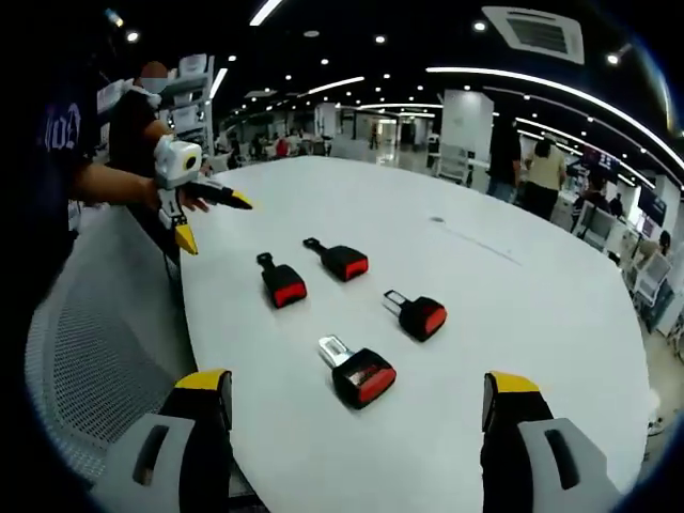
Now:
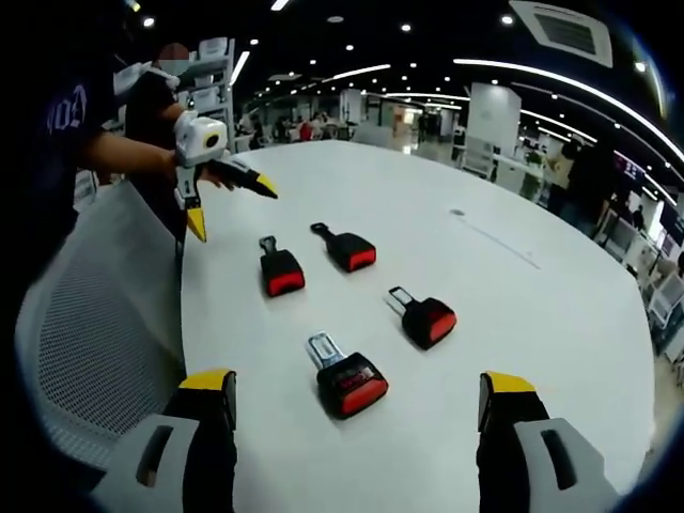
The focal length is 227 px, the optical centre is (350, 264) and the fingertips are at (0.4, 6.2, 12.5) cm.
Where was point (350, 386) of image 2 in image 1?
[363, 377]
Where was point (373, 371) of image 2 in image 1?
[382, 362]
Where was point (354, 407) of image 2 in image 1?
[369, 396]
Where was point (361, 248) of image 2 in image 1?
[354, 258]
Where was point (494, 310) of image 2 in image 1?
[480, 304]
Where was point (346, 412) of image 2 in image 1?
[362, 401]
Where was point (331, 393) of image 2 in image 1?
[347, 386]
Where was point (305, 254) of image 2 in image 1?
[302, 268]
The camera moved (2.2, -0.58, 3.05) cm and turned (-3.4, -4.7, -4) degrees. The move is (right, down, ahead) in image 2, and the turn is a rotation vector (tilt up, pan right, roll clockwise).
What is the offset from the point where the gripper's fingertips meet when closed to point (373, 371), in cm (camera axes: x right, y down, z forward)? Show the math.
In image 1: (382, 362)
Lens distortion: small
Without the rotation = (382, 362) rotated by (3.4, 4.7, 4) degrees = (394, 350)
Disparity in x = 394 - 373 = 21 px
Pixels from centre = 394 - 350 = 44 px
Depth = (focal length × move right - pixels from centre × move ahead) / disparity = (227 × 2.2 - 44 × 3.05) / 21 = (499.4 - 134.2) / 21 = 365.2 / 21 = 17.4 cm
Right of the camera ≈ 1.9 cm
Down from the camera ≈ 8.9 cm
Offset = (right, down, depth) - fingertips = (1.9, 8.9, 17.4) - (0.4, 6.2, 12.5) = (1.5, 2.7, 4.9) cm
If I closed now, would that point be between the fingertips? no
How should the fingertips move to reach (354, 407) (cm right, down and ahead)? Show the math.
In image 1: (369, 396)
Lens distortion: too large to triangulate
Estimated depth ≈ 16.2 cm
Right of the camera ≈ 0.3 cm
Down from the camera ≈ 12.0 cm
Offset = (right, down, depth) - fingertips = (0.3, 12.0, 16.2) - (0.4, 6.2, 12.5) = (-0.1, 5.8, 3.7) cm
If I closed now, would that point be between the fingertips? no
